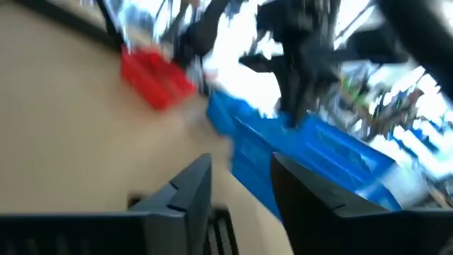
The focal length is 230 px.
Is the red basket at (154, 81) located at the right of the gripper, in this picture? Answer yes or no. No.
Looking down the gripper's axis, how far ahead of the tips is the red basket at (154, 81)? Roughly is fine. Around 14 in.
